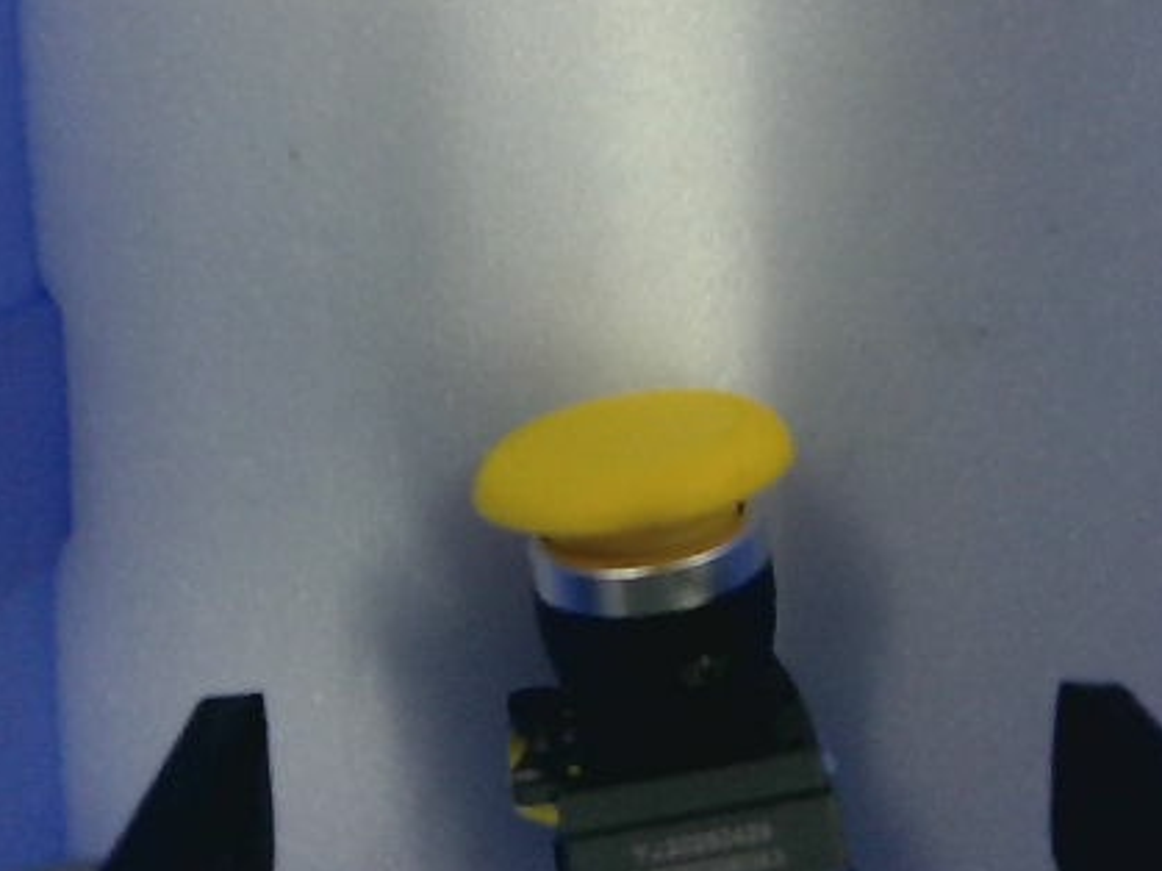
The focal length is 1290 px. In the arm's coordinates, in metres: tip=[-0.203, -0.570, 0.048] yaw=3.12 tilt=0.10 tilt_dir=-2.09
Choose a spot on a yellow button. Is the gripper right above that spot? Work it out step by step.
Yellow button: pixel (614, 475)
Spot straight below the gripper: (655, 719)
Error right in the picture ≈ -0.004 m
Error up in the picture ≈ 0.030 m
Picture right, in the arm's axes = (cos(yaw), sin(yaw)) = (cos(3.12), sin(3.12)) = (-1.000, 0.022)
Picture up, in the arm's axes = (-sin(yaw), cos(yaw)) = (-0.022, -1.000)
Move = error right · picture right + error up · picture up = -0.004 · (-1.000, 0.022) + 0.030 · (-0.022, -1.000) = (0.003, -0.030) m
Goal = tip + move = (-0.203, -0.570) + (0.003, -0.030) = (-0.200, -0.600) m
Distance to move = √(0.003² + (-0.030)²) = 0.030 m
Lined up (within 0.02 m)? 0.030 ≥ 0.02, so no
